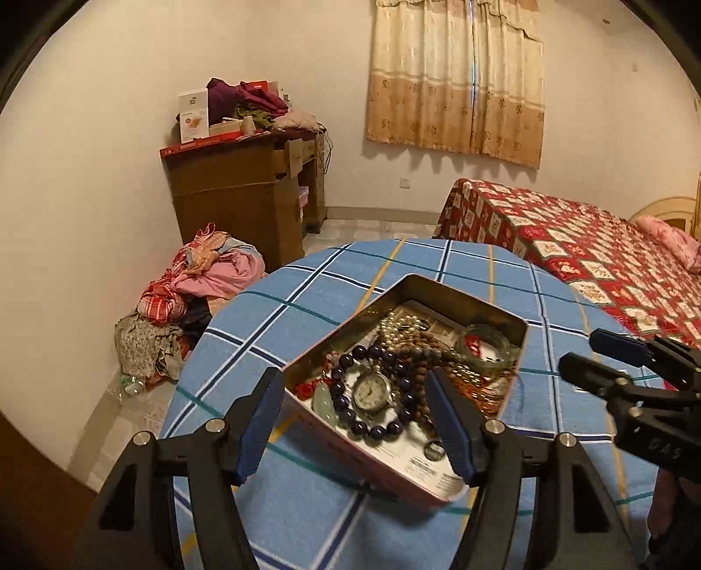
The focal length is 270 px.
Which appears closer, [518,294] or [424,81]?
[518,294]

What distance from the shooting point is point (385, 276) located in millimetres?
368

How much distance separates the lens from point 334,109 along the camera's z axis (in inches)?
67.14

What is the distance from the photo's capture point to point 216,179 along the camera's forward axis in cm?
99.7

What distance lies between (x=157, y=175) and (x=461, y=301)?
4.332 feet

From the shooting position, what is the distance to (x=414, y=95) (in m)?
1.542

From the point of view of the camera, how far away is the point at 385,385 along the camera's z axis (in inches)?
8.24

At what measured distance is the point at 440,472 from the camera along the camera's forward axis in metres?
0.161

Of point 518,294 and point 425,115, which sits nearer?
point 518,294

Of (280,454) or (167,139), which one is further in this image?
(167,139)

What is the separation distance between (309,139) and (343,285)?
1.502 m

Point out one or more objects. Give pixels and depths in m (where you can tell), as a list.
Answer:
- brown desk [245,193]: 1.039 m
- blue checked tablecloth [307,517]: 0.132 m
- red patterned cover [591,254]
- curtain [456,74]
- green bangle [483,351]
- jewelry tin [407,386]: 0.209 m

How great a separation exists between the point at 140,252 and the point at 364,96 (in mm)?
1843

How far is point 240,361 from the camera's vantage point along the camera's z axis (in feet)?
0.779

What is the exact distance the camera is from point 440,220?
1436 mm

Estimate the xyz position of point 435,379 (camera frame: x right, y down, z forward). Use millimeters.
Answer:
(34, 32, 105)

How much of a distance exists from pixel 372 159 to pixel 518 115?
1.312 meters

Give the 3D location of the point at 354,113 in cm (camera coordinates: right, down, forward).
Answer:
(0.9, -146.1, 171.8)
